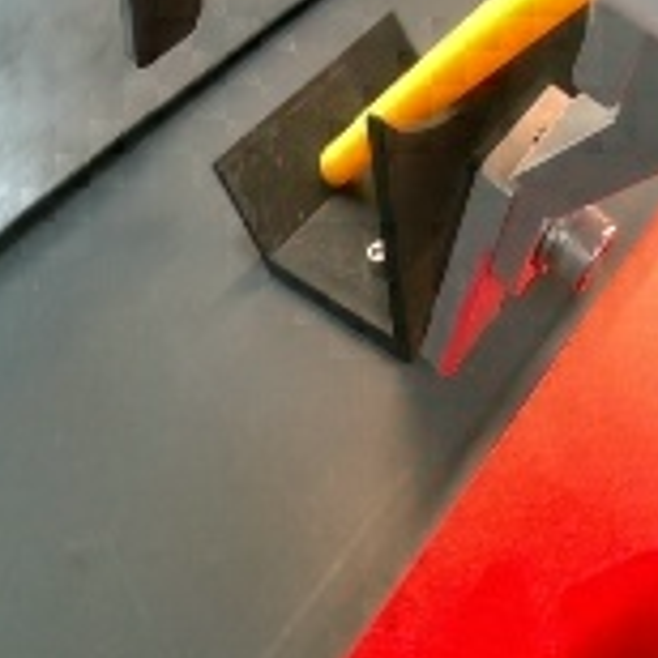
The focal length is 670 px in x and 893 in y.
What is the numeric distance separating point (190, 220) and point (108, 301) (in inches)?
2.09

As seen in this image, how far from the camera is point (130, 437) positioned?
0.826 feet

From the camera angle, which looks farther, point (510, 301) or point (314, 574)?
point (510, 301)

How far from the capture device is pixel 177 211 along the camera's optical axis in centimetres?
34.3

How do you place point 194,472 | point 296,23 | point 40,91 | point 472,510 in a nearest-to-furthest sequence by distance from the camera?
1. point 472,510
2. point 194,472
3. point 40,91
4. point 296,23

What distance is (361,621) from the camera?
19.3cm

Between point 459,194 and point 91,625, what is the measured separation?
0.165m

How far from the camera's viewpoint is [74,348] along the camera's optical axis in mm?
292

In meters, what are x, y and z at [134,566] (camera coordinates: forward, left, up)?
(0.217, 0.064, -0.059)

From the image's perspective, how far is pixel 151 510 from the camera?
0.229 m

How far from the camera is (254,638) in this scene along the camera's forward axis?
0.641ft

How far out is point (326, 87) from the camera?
316 mm

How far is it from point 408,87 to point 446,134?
3.1cm

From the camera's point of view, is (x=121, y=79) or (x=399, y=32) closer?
(x=399, y=32)

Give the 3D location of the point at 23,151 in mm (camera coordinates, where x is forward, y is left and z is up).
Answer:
(360, 173, 76)

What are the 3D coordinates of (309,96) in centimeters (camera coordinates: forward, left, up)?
(31.1, 0.9, 8.2)

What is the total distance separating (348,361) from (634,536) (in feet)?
0.423

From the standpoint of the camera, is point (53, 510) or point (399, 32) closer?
point (53, 510)

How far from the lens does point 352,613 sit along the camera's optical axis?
0.640 feet

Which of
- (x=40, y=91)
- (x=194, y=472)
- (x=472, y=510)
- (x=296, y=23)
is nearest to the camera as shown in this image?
(x=472, y=510)

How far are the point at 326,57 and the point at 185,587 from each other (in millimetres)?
278

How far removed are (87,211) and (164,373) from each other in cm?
13.1

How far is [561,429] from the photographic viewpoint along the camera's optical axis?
157 mm
